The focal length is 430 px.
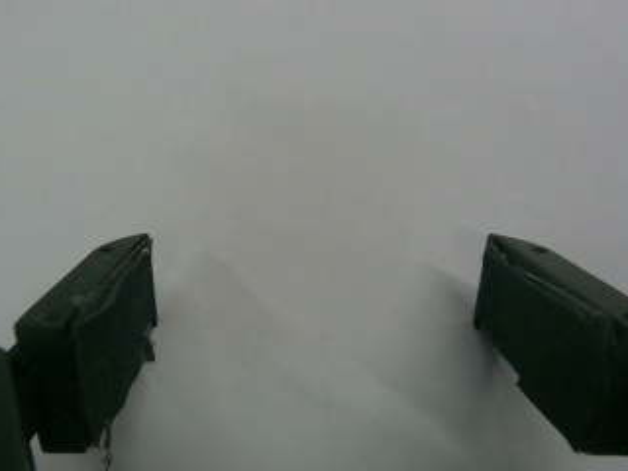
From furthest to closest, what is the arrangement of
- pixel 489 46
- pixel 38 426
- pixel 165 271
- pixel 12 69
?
pixel 489 46, pixel 12 69, pixel 165 271, pixel 38 426

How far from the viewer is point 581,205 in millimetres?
130

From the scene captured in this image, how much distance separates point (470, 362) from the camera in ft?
0.345

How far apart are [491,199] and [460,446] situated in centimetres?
6.8

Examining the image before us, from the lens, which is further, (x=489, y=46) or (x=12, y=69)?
(x=489, y=46)

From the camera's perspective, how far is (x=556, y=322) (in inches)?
2.80

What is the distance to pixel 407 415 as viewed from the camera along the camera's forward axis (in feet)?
0.322

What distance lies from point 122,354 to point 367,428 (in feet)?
0.184

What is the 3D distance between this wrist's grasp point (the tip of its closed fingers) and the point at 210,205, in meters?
0.033

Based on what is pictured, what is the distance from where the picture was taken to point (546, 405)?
0.244ft

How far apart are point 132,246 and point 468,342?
0.266 ft

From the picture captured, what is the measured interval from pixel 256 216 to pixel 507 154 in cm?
8.0

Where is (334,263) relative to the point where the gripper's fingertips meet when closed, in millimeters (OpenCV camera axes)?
(6, 1, 1)

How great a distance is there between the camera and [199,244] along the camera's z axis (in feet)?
0.371

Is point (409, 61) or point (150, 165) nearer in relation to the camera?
point (150, 165)

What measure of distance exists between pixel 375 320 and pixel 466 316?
23 mm

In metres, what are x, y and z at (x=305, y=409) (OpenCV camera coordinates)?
(-0.002, 0.039, 0.097)

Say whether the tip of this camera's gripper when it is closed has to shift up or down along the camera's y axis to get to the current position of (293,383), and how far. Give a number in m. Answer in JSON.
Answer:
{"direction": "down", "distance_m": 0.028}

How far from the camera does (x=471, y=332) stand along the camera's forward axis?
109 millimetres

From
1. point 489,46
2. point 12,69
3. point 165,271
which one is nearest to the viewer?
point 165,271

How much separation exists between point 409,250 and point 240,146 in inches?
2.31

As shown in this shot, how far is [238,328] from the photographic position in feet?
0.339

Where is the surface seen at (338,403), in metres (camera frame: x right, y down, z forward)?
(0.005, 0.038, 0.098)

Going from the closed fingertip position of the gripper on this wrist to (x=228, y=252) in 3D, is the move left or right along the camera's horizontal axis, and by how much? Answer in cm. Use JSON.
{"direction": "left", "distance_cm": 2.3}

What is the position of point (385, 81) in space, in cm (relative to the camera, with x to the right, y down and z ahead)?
(2.4, -5.3, 14.8)

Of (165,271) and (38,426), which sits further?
(165,271)

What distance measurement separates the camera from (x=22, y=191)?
0.382 ft
